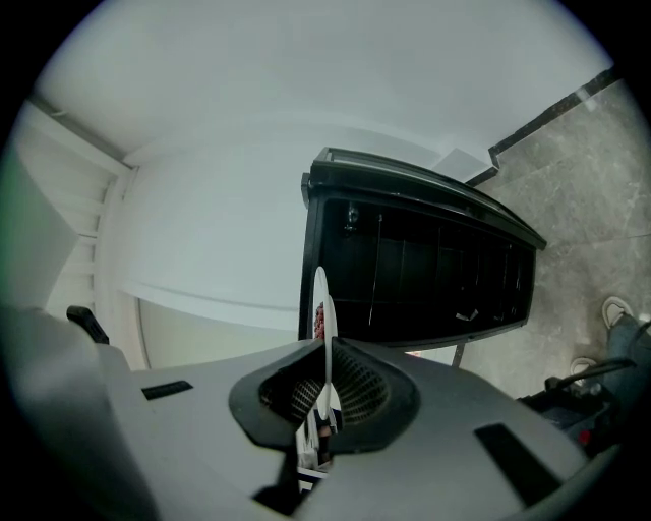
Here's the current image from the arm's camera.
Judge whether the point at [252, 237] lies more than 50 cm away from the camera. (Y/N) Y
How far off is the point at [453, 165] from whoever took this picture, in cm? Looks like 69.7 cm.
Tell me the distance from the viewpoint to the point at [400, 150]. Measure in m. Its depth is about 0.705 m.
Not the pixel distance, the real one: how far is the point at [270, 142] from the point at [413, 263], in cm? Approximately 102.0 cm.
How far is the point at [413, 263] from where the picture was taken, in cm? It's roughly 63.0 cm from the lens.
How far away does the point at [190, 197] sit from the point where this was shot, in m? 0.747 m from the camera.
